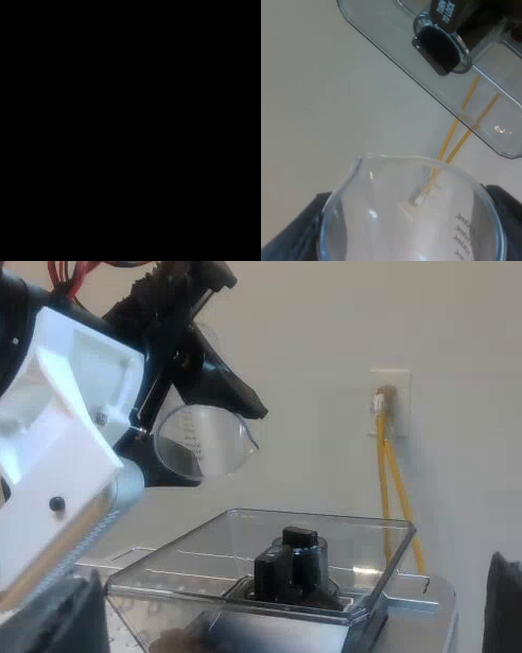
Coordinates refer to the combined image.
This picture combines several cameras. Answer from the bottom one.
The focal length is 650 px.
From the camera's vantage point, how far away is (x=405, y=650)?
1.168 ft

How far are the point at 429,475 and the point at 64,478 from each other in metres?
0.908

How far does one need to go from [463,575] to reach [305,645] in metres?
0.872

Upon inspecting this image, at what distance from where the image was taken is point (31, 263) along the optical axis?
1269 mm

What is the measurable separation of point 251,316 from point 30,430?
926 millimetres

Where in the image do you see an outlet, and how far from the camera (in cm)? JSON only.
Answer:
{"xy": [390, 394], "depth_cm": 108.2}

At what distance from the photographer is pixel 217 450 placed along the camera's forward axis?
354mm

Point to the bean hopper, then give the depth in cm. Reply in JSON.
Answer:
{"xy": [264, 611], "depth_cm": 29.1}

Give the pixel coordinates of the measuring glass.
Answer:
(206, 442)

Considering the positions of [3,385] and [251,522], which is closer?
[3,385]

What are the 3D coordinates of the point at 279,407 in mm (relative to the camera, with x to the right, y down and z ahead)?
(33, -90, 1167)

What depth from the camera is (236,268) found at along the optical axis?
45.43 inches

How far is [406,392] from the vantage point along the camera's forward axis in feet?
3.524

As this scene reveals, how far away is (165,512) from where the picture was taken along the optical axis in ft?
4.285

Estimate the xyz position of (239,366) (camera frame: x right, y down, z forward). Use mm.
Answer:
(-39, -163, 1183)

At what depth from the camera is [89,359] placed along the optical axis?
0.901 feet

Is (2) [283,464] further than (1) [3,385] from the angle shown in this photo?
Yes

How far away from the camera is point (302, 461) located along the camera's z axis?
116.8 cm

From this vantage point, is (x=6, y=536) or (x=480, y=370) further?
(x=480, y=370)

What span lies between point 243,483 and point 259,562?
87.1cm
